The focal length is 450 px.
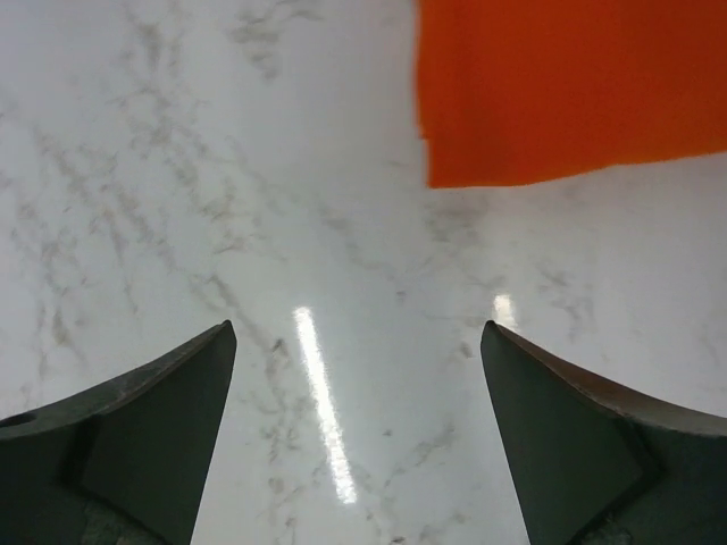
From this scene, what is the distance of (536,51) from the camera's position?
0.714ft

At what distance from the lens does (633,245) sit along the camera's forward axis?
0.878ft

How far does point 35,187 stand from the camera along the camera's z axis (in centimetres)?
34.5

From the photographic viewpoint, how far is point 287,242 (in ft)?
1.015

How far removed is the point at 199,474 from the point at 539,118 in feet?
0.714

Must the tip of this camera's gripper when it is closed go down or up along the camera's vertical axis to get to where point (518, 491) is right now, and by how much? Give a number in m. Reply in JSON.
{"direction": "down", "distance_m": 0.038}

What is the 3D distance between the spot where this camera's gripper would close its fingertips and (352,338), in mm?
160

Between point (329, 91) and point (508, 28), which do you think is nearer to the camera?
point (508, 28)

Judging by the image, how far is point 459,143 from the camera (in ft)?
0.767

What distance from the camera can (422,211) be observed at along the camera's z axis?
290mm

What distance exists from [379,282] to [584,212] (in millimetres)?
135

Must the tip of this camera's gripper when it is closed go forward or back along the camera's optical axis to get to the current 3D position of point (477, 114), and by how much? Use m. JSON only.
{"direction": "forward", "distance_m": 0.080}

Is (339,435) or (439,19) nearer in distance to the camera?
(439,19)

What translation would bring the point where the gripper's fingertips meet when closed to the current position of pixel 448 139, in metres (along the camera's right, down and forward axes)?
(0.048, -0.092, 0.085)

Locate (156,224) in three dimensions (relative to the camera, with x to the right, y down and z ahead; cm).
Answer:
(-15.2, -3.7, 32.8)

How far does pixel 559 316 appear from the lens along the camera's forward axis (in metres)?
0.280

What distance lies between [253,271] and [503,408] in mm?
225

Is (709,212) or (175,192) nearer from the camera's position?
(709,212)

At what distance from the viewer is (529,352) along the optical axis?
0.114 meters

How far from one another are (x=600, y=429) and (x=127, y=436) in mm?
86

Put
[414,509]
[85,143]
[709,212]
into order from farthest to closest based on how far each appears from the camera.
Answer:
[85,143]
[414,509]
[709,212]

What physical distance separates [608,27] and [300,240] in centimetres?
21.0

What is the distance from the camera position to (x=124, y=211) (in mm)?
332

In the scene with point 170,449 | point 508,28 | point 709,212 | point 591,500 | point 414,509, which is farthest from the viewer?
point 414,509

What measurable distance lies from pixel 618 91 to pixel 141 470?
249 millimetres

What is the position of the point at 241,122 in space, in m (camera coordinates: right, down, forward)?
(-0.083, -0.105, 0.307)

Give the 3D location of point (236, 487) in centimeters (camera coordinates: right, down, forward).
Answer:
(-9.5, 16.4, 33.7)
